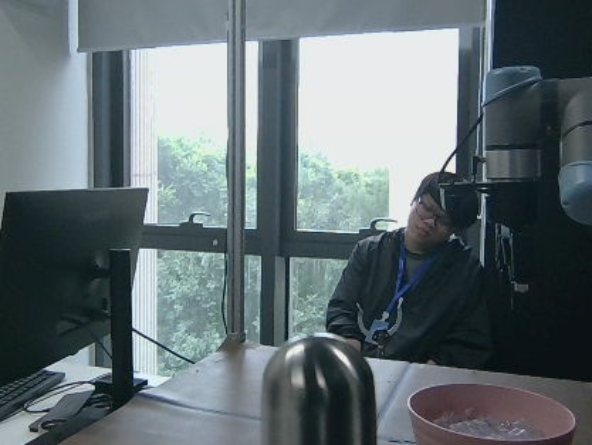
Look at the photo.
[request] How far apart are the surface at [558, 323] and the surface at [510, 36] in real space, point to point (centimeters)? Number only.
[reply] 95.1
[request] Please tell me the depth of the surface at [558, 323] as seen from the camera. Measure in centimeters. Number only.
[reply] 214.1
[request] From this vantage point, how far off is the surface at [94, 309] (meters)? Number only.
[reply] 1.325
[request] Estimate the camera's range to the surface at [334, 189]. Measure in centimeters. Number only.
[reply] 282.2
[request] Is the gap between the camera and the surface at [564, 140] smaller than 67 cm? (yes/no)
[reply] No.
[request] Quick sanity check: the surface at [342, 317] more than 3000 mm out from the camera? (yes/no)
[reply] No.
